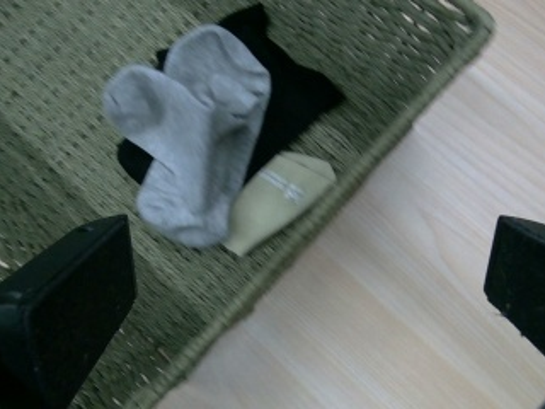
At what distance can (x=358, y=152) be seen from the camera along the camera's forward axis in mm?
275

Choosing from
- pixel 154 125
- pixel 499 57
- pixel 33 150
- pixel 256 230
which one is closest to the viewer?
pixel 154 125

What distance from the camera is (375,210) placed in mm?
275

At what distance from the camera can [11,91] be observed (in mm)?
309

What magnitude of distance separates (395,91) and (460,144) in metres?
0.068

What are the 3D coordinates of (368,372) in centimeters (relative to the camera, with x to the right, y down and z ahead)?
(6.9, 12.0, 26.2)

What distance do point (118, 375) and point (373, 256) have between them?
18.4 centimetres

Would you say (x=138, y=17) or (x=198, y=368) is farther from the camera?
(x=138, y=17)

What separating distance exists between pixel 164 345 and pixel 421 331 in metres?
0.187

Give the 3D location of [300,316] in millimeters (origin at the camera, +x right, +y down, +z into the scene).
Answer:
(21, 82, 271)

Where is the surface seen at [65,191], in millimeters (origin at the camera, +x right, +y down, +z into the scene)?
(-164, -10, 294)

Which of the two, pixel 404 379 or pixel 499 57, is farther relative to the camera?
pixel 499 57

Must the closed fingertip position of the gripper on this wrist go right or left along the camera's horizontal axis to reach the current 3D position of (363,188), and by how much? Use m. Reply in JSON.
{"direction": "right", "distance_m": 0.058}

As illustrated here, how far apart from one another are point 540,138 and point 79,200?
0.355 meters

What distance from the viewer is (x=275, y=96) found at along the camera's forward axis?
0.874ft

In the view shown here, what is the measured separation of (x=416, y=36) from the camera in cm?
19.6

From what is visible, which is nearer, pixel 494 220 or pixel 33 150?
pixel 494 220

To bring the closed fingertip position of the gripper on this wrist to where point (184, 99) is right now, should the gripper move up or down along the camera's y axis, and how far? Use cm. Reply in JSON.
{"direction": "up", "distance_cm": 7.0}

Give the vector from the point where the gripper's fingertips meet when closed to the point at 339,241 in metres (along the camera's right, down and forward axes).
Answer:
(0.040, 0.021, 0.163)

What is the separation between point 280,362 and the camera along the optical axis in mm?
269

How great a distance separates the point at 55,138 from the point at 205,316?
188 mm

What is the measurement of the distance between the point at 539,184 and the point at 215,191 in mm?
233

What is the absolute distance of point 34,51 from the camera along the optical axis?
312 mm

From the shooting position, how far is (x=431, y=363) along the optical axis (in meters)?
0.259

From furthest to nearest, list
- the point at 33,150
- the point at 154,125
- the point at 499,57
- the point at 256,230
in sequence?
the point at 33,150 > the point at 499,57 > the point at 256,230 > the point at 154,125

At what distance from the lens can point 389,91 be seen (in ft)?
0.860

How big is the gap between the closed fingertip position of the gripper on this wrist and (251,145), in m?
0.154
